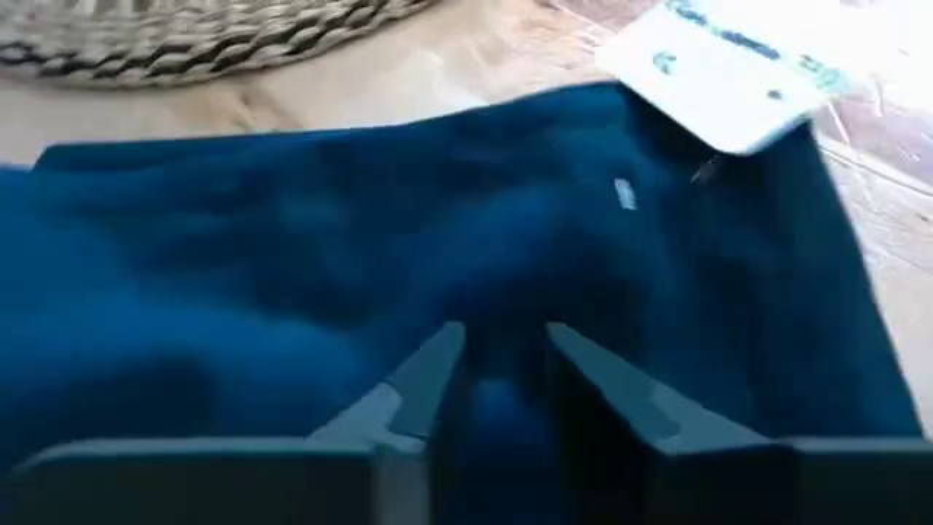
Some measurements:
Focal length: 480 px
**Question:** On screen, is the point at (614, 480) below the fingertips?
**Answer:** yes

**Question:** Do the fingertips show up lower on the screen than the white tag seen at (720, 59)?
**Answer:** yes

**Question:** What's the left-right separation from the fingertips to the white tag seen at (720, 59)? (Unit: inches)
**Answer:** 2.4 to the right

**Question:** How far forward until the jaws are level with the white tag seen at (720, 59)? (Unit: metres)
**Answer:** 0.047

